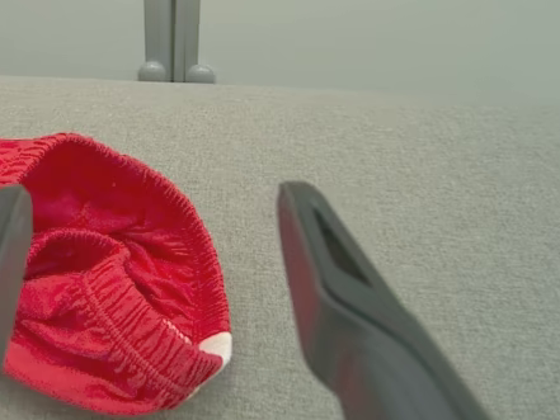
1. Which is the more distant of point (56, 152) and point (263, 38)?
point (263, 38)
2. Which is the more distant of point (518, 335) and point (67, 184)?
point (518, 335)
3. please estimate depth for point (527, 415)
In mm, please. A rough figure will do.
268
4. What depth would a depth sensor at the camera report for point (193, 303), in mm? A rough figure will do.
272
5. i need the depth for point (93, 256)
In mm, please. A rough figure will do.
249
